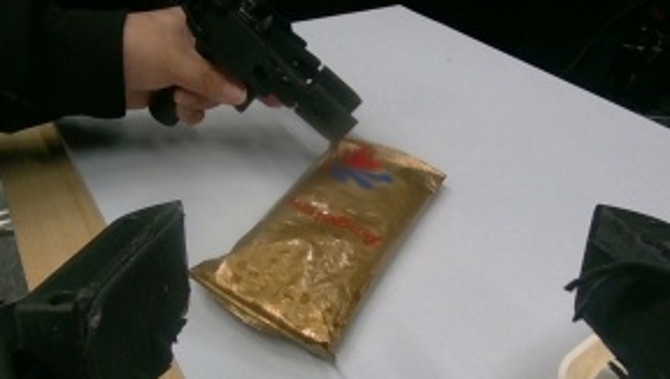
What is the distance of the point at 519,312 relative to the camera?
0.972 ft

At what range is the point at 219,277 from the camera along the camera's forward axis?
0.27 meters

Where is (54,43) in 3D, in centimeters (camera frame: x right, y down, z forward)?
(-18.9, -9.8, 34.1)

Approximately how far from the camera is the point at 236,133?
0.44 meters

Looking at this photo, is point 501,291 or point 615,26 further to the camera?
point 615,26

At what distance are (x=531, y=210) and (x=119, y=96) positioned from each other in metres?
0.31

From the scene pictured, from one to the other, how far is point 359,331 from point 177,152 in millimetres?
221

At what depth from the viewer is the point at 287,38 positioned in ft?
1.21

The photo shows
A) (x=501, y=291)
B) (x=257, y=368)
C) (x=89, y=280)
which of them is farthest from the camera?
(x=501, y=291)

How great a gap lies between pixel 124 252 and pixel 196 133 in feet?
1.24

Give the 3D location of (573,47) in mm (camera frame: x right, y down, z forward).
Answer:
(718, -427, 1540)

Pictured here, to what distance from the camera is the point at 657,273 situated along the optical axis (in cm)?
7.6

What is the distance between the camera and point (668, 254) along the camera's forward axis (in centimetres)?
7.6

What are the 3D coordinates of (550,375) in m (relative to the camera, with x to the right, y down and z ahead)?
(0.113, 0.098, 0.262)

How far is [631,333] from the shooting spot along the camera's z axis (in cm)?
8.3

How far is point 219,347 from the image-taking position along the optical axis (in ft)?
0.86

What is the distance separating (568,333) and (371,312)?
0.370 ft

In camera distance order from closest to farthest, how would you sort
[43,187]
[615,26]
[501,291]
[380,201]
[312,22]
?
[501,291] < [380,201] < [43,187] < [312,22] < [615,26]

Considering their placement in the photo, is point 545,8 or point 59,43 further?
point 545,8

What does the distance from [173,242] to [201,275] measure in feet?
0.65

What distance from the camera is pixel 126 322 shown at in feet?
0.23

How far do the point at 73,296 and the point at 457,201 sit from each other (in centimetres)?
34.3

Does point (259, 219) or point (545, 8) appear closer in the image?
point (259, 219)
